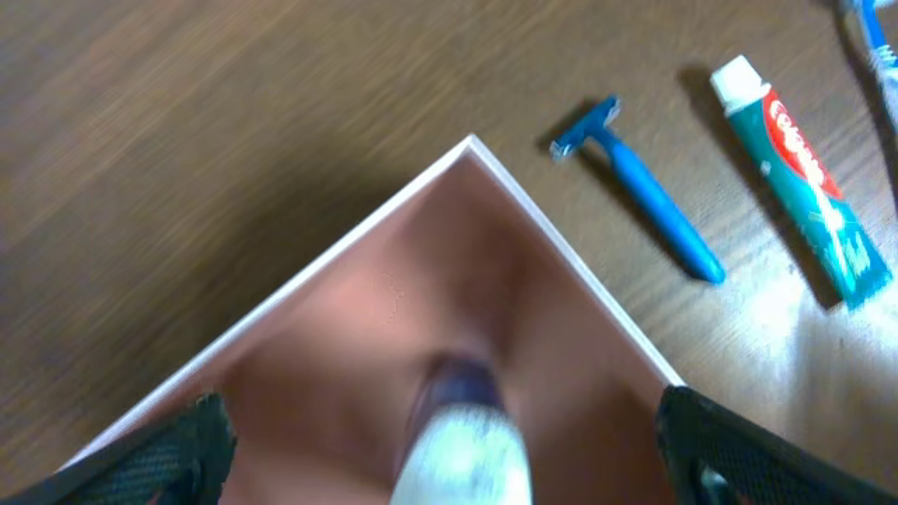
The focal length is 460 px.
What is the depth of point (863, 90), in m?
0.249
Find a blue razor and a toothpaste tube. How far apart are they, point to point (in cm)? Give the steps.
Blue razor: at (591, 128), depth ≈ 24.1 cm
Toothpaste tube: at (808, 194), depth ≈ 23.0 cm
Offset across the image ≈ 11.4 cm
Depth offset = 24.1 - 23.0 = 1.1 cm
Straight-line distance = √(offset across the image² + depth offset²) = √(11.4² + 1.1²) = 11.5 cm
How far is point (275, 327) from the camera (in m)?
0.246
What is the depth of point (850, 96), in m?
0.249
